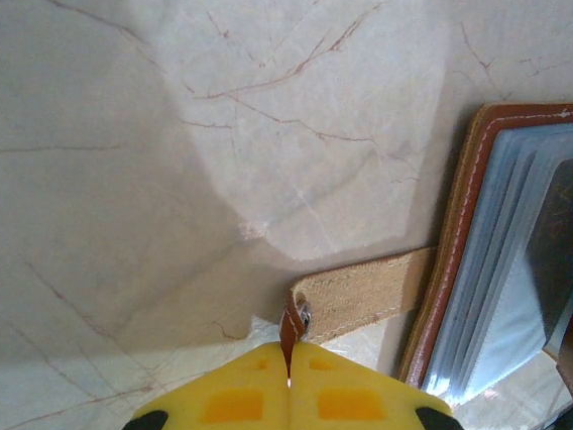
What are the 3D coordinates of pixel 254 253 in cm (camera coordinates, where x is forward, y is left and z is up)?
(8.3, 0.7, -0.8)

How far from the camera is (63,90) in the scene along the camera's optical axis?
54 mm

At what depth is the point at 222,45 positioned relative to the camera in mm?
63

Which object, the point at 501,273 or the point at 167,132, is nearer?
the point at 167,132

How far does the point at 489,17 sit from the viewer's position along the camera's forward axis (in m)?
0.093

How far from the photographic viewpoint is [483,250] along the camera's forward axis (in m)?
0.109

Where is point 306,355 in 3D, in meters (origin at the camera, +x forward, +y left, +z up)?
(0.082, -0.004, -0.029)

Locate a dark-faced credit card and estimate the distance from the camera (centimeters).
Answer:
[572, 225], 12.0 centimeters

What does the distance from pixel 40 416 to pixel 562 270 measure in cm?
15.0

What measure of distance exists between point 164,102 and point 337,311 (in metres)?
0.068

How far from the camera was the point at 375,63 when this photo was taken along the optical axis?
0.080m

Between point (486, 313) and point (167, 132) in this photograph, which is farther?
point (486, 313)

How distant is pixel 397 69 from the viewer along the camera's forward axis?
8.4 cm

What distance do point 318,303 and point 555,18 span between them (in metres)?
0.099

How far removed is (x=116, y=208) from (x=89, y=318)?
0.021m

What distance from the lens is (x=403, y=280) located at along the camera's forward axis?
4.49 inches

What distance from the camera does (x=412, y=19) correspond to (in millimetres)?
81
